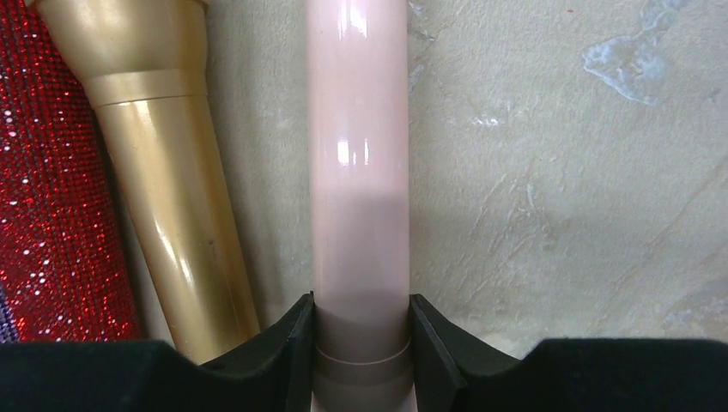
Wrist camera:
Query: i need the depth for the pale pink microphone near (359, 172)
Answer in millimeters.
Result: 111 mm
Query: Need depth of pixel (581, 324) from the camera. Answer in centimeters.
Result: 16.0 cm
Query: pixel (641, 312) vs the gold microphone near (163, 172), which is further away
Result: pixel (641, 312)
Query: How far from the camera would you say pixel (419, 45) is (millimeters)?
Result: 139 mm
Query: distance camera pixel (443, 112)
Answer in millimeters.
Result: 144 mm
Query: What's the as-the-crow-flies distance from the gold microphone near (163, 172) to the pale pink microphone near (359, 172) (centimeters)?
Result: 6.7 cm
